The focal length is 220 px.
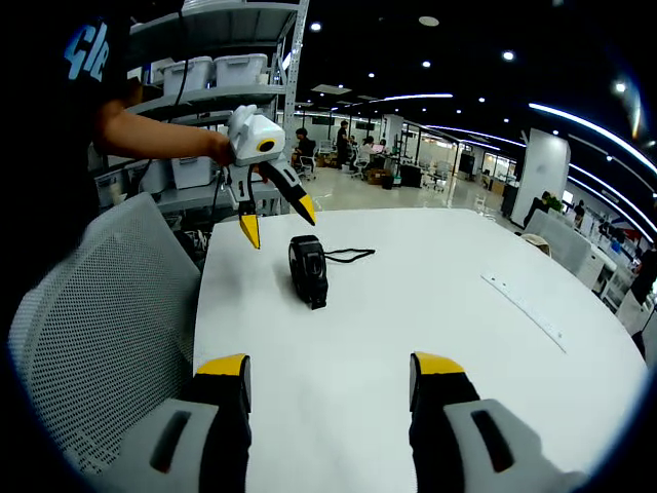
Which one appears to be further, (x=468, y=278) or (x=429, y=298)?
(x=468, y=278)

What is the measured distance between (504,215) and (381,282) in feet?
18.493

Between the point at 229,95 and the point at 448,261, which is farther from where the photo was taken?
the point at 229,95

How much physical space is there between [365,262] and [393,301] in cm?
12.3

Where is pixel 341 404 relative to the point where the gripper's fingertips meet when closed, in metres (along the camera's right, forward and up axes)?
(0.006, 0.065, -0.097)

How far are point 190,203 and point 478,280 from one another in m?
1.179

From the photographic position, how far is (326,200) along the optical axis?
338.0 cm

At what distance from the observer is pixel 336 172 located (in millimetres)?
5387

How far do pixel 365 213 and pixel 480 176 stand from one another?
6449 millimetres

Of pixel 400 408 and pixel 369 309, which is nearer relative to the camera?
pixel 400 408

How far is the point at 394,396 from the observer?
7.79 inches

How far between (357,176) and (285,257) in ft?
16.749

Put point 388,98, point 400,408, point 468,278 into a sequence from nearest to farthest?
point 400,408 < point 468,278 < point 388,98

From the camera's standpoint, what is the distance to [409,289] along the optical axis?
14.78 inches

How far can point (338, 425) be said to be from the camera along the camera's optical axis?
16.7 cm

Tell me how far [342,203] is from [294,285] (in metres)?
3.050

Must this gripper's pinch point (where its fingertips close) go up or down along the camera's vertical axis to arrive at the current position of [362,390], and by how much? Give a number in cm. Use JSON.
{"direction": "down", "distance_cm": 9.0}

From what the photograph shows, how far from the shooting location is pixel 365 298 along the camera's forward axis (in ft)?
1.140

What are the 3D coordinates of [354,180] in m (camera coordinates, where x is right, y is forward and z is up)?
(0.540, 4.827, 1.724)

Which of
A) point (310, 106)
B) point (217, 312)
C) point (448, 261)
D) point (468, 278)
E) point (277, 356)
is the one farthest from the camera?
point (310, 106)

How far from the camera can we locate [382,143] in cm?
525.8

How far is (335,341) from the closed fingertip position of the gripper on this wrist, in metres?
0.151

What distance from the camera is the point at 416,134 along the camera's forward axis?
17.351 feet

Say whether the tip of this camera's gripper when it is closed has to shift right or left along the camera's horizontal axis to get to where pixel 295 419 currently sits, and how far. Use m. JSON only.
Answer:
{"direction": "left", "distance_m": 0.040}

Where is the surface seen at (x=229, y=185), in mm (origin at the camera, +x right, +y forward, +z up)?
(-155, 292, 105)

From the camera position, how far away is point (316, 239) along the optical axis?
330 millimetres

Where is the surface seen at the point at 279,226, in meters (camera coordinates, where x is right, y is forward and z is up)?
(-0.138, 0.565, 0.075)
